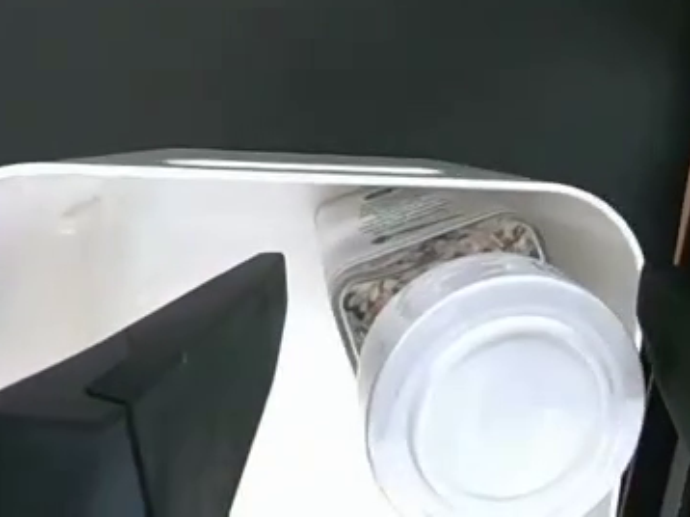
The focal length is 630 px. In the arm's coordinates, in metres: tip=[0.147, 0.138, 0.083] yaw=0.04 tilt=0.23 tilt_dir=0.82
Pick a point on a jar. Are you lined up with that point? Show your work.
Jar: at (494, 373)
Going straight down, the gripper lands at: (469, 279)
Offset right in the picture ≈ -0.001 m
Offset up in the picture ≈ -0.007 m
Picture right, in the arm's axes = (cos(yaw), sin(yaw)) = (cos(0.04), sin(0.04)) = (0.999, 0.040)
Picture up, in the arm's axes = (-sin(yaw), cos(yaw)) = (-0.040, 0.999)
Move = offset right * picture right + offset up * picture up = -0.001 * (0.999, 0.040) + (-0.007) * (-0.040, 0.999) = (-0.001, -0.007) m
Target = tip + move = (0.147, 0.138) + (-0.001, -0.007) = (0.146, 0.131) m
Length of the move = sqrt((-0.001)^2 + (-0.007)^2) = 0.007 m
Lined up (within 0.02 m)? 0.007 < 0.02, so yes
